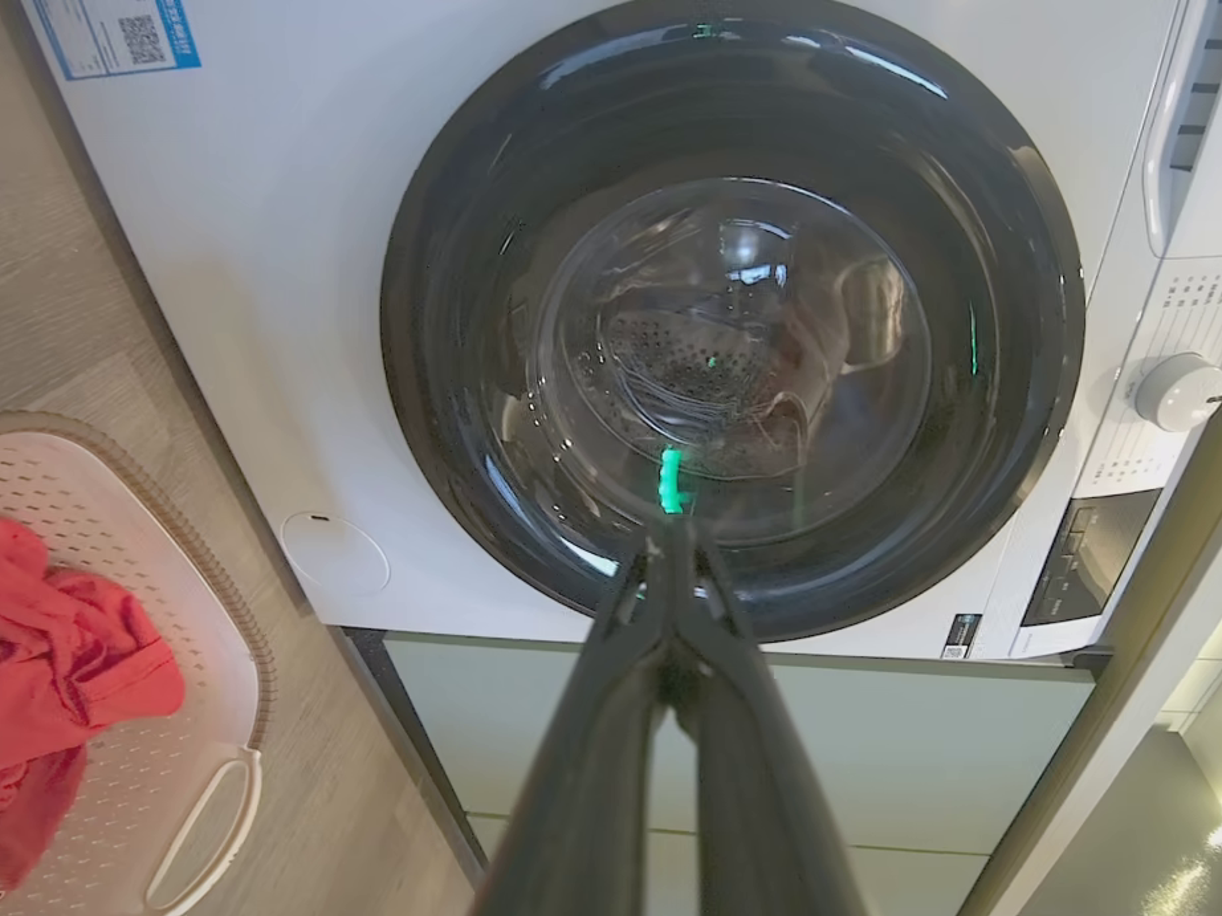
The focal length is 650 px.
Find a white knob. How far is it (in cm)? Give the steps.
Location: (1181, 393)
Opposite edges: (1159, 425), (1204, 358)
Span in the image = sqrt((1204 - 1159)^2 + (425 - 358)^2) = 81 px
Actual span: about 5.0 cm
Depth = focal length * actual span / span in the image = 650 * 5.0 / 81 = 40.1 cm
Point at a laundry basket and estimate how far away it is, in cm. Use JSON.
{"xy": [27, 465], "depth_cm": 33.3}
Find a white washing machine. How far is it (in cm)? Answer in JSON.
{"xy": [791, 267], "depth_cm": 43.7}
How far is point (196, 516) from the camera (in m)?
0.570
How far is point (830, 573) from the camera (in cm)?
53.0
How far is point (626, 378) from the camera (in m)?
0.504
